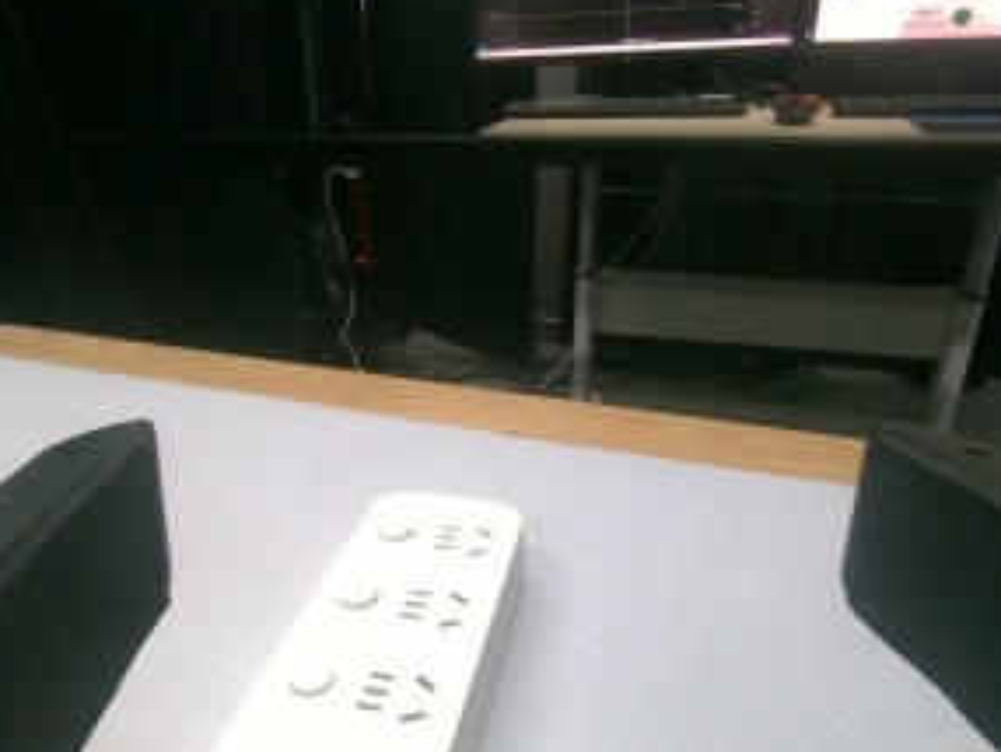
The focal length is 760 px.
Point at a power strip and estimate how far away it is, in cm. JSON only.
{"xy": [369, 669], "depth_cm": 25.4}
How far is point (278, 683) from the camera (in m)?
0.25
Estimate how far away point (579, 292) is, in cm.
179.8
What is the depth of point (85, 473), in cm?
7.7
